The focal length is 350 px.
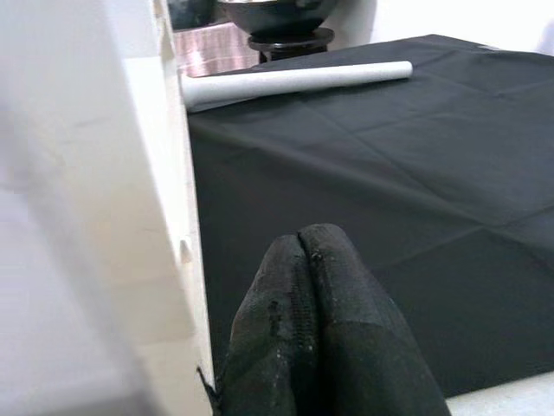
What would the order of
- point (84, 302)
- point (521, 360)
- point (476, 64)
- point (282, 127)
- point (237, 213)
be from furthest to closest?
point (476, 64)
point (282, 127)
point (237, 213)
point (521, 360)
point (84, 302)

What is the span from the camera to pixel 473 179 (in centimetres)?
31.1

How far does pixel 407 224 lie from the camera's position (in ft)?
0.874

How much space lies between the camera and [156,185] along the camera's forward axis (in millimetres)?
66

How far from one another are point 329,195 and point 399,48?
574mm

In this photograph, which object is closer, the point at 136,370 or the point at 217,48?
the point at 136,370

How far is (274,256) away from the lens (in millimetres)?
79

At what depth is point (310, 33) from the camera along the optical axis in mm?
1025

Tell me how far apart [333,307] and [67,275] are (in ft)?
0.227

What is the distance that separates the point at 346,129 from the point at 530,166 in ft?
0.612

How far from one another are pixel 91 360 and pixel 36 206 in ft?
0.135

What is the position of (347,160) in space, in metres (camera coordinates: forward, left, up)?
(0.352, -0.067, 0.048)

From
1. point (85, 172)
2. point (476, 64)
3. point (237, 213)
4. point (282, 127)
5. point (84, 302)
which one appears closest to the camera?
point (85, 172)

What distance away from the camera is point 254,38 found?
3.332 ft

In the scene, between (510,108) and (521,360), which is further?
(510,108)

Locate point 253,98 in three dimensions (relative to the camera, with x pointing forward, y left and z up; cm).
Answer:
(51.5, 4.0, 16.2)

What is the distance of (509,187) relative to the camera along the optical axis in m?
0.298

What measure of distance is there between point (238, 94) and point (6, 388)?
0.453 meters

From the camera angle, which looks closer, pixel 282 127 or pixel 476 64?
pixel 282 127

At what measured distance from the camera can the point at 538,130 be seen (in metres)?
0.385

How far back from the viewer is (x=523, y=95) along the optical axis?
1.543 ft

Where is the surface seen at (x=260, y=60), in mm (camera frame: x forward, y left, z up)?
(1062, 59, 451)

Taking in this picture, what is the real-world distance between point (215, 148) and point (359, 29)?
86.2 cm
